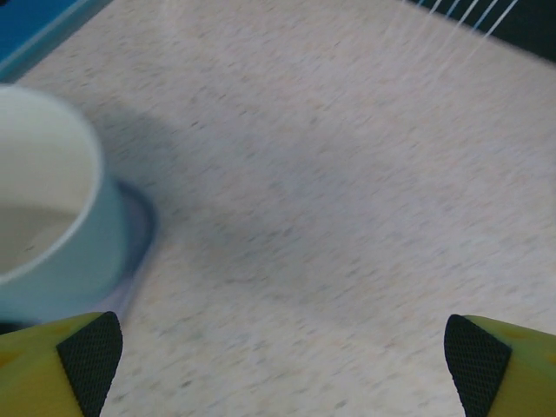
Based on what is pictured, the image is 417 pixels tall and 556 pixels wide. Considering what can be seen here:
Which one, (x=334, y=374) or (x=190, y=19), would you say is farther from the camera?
(x=190, y=19)

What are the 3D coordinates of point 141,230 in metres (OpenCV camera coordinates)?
(-0.091, 0.015, 0.223)

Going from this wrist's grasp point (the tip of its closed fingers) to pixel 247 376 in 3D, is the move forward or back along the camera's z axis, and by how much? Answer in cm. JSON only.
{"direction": "forward", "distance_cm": 10.5}

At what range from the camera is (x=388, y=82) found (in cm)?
33.8

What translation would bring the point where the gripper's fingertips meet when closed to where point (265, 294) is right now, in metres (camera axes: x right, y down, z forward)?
(-0.009, 0.023, 0.128)

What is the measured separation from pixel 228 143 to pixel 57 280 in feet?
0.54

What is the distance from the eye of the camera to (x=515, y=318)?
9.73 inches

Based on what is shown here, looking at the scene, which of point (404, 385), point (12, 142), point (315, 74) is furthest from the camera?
point (315, 74)

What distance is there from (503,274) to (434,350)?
9.1 cm

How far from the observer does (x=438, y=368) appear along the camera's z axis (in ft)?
0.72

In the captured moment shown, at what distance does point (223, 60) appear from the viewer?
309mm

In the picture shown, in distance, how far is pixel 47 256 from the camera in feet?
0.36

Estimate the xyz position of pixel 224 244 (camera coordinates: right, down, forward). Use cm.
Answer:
(-3.6, 2.5, 23.1)

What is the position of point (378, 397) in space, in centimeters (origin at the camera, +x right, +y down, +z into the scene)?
(6.2, 11.6, 20.6)

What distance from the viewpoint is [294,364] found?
8.09 inches

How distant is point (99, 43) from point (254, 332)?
10.77 inches

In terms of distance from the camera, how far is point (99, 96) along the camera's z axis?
0.27 m

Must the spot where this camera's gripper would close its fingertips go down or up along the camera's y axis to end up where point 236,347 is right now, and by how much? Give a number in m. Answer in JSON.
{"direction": "down", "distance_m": 0.050}

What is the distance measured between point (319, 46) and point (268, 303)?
0.860 ft

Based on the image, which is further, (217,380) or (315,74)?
(315,74)

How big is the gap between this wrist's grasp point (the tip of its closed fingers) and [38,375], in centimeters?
5.5

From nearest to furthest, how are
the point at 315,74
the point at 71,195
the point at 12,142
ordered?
1. the point at 12,142
2. the point at 71,195
3. the point at 315,74

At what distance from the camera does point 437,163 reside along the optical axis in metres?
0.30

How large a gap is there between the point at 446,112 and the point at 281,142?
17.9cm

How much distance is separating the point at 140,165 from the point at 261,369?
0.535 ft

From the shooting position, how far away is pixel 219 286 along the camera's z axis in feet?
0.72
